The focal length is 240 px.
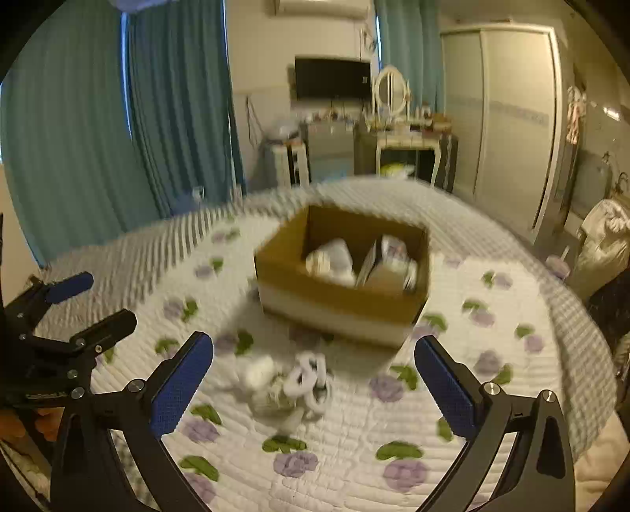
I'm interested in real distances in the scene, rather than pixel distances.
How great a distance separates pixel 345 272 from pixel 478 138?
2521mm

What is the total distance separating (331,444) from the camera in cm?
21.6

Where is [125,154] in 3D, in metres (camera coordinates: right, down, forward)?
(-1.490, -0.870, 1.336)

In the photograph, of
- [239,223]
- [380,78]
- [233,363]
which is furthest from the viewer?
[380,78]

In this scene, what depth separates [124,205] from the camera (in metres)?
1.32

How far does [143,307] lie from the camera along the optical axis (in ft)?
1.23

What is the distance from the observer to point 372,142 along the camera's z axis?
189.2 centimetres

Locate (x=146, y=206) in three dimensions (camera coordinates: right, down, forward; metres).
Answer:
(-1.456, -0.503, 1.693)

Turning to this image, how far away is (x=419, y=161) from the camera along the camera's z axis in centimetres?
229.9

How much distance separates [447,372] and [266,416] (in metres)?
0.25

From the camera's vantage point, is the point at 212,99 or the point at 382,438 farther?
the point at 212,99

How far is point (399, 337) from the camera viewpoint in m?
0.29

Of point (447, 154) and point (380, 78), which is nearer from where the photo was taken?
point (380, 78)

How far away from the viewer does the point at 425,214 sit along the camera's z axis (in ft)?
1.88

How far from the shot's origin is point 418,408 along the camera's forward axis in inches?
9.20

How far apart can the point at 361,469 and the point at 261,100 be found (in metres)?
2.30

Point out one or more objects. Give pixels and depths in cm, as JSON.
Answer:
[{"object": "bed", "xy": [343, 453], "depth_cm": 20.5}]

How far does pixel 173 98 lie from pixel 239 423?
2.32m
